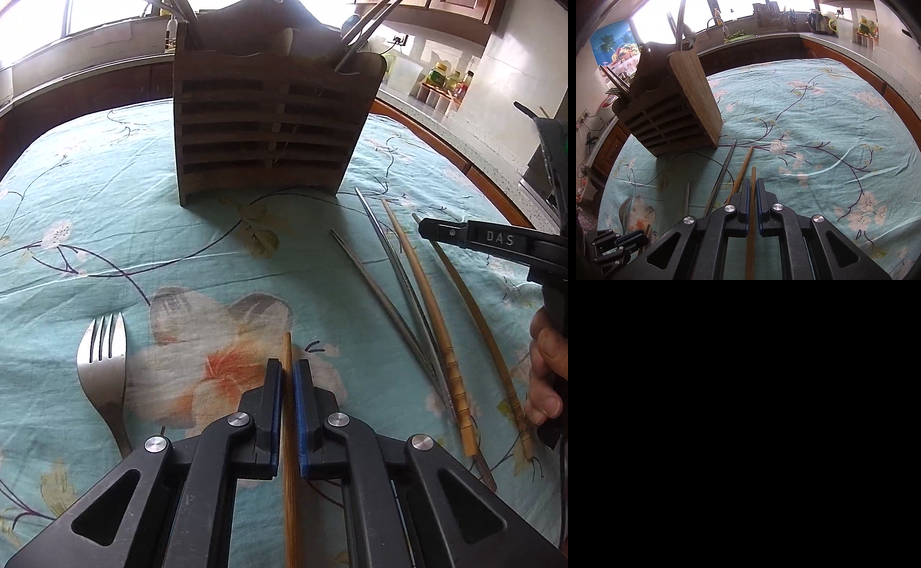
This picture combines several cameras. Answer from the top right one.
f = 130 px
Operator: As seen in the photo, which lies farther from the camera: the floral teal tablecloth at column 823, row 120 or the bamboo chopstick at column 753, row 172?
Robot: floral teal tablecloth
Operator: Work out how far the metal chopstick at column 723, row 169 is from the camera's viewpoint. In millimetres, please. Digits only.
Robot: 159
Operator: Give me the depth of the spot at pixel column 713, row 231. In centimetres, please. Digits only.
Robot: 5.7
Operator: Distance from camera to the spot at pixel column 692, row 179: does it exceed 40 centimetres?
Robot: no
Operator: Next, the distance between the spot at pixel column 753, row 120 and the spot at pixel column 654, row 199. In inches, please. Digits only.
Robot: 7.9
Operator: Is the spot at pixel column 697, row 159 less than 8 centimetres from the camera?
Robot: no
